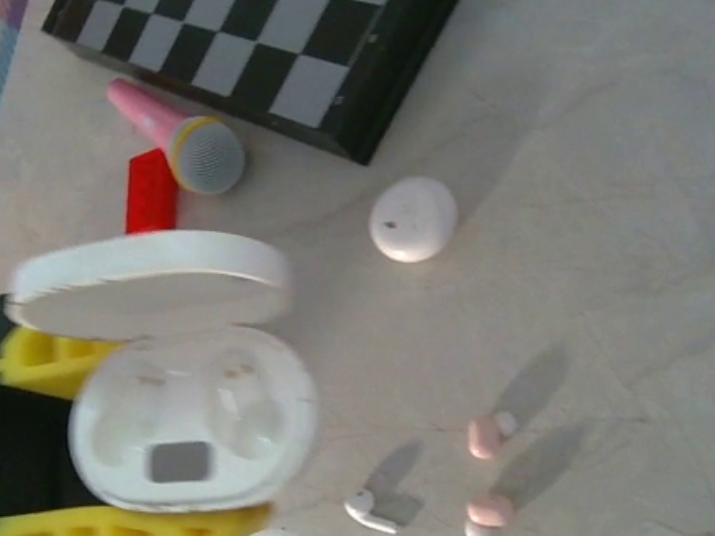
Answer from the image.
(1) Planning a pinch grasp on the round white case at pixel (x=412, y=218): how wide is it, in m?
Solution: 0.050 m
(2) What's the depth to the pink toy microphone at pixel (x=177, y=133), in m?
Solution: 0.435 m
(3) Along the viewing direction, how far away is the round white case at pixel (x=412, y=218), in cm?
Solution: 35.7 cm
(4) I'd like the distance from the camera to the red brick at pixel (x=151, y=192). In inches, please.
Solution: 18.9 in
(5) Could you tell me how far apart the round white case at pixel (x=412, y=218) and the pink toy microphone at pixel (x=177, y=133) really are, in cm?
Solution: 17.7 cm
